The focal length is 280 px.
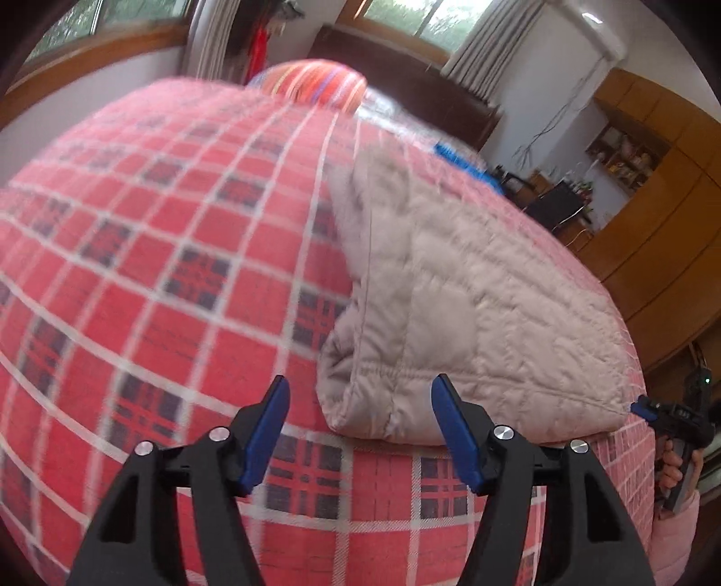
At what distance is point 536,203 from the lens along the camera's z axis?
6.092 feet

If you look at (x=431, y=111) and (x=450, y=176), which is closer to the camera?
(x=450, y=176)

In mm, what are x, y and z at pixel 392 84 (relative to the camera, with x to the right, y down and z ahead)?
(257, -1845, 1707)

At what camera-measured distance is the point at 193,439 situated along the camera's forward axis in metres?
0.102

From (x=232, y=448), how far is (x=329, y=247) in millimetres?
160

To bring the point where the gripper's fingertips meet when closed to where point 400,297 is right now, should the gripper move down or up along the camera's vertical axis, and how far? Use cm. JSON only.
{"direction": "up", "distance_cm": 4.1}

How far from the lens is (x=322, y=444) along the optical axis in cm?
12.7

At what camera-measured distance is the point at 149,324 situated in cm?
11.9

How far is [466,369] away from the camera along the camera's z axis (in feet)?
0.492

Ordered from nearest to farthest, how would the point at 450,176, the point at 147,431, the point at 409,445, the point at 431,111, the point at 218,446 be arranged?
1. the point at 218,446
2. the point at 147,431
3. the point at 409,445
4. the point at 450,176
5. the point at 431,111

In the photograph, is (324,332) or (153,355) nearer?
(153,355)

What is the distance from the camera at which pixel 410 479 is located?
0.132m

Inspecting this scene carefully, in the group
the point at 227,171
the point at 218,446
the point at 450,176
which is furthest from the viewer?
the point at 450,176

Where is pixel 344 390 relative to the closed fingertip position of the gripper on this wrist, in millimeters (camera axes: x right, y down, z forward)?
(-8, 7, 9)

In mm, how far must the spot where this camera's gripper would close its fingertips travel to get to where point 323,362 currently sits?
29

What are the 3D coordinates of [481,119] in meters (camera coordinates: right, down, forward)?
(1.042, -1.633, 1.807)

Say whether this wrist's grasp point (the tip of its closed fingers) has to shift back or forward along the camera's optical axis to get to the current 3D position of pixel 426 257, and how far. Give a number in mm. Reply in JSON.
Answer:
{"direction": "forward", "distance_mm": 41}

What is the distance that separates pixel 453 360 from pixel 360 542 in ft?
0.367

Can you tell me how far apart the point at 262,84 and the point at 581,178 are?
2878 millimetres

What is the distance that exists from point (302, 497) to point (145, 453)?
0.080 metres

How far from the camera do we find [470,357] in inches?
6.01

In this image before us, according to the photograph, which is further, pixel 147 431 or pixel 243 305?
pixel 243 305

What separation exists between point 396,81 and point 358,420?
2.491 m

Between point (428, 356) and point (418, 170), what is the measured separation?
0.326m

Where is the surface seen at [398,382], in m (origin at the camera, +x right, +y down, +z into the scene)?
(0.018, 0.036, 0.133)

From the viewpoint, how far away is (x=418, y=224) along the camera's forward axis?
190 mm

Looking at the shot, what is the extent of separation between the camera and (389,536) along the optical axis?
0.109 metres
